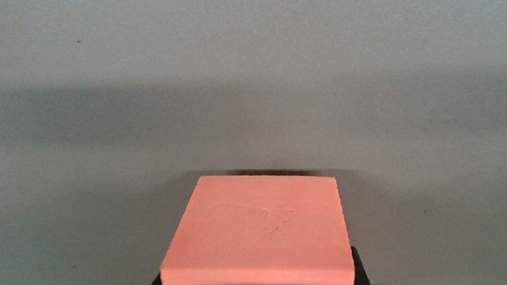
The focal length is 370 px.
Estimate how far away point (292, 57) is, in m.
0.17
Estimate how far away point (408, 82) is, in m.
0.17
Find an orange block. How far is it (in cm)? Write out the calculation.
Location: (257, 270)
Endpoints: (162, 264), (353, 264)
Apparent size = 353 − 162 = 191 px
Physical size ≈ 6.2 cm
Distance = focal length × physical size ÷ apparent size = 370 × 6.2 ÷ 191 = 12.0 cm
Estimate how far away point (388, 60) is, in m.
0.17
